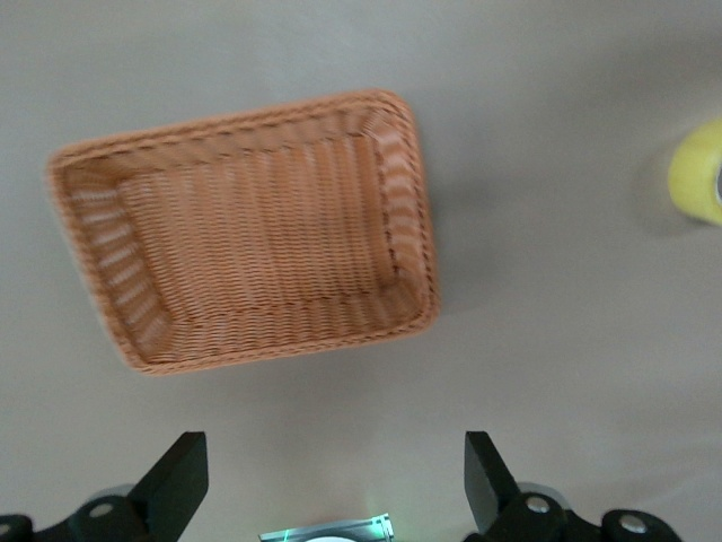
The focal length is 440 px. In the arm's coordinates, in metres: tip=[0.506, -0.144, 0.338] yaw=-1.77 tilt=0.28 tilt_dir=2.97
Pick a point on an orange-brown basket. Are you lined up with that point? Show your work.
Orange-brown basket: at (262, 234)
Spot straight below the gripper: (351, 223)
Offset right in the image ≈ -0.097 m
Offset up in the image ≈ -0.009 m
Image right, in the arm's axes = (cos(yaw), sin(yaw)) = (cos(-1.77), sin(-1.77)) = (-0.198, -0.980)
Image up, in the arm's axes = (-sin(yaw), cos(yaw)) = (0.980, -0.198)
Move = offset right * image right + offset up * image up = -0.097 * (-0.198, -0.980) + (-0.009) * (0.980, -0.198) = (0.010, 0.097) m
Goal = tip + move = (0.506, -0.144) + (0.010, 0.097) = (0.516, -0.047) m
Distance to move = sqrt(0.010^2 + 0.097^2) = 0.098 m
Lined up (within 0.02 m)? 0.098 >= 0.02, so no
